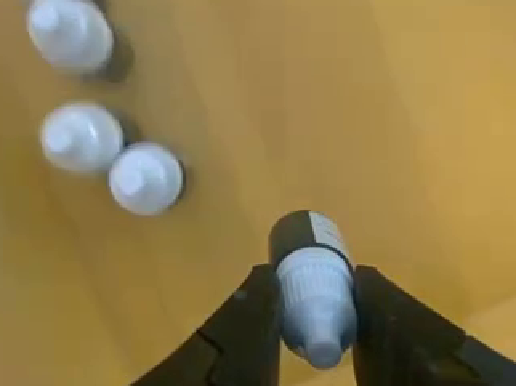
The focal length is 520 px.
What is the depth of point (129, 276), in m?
0.167
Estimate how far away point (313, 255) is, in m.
0.102
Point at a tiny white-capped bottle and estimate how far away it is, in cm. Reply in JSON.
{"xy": [69, 28], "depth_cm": 11.7}
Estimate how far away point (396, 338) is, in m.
0.076
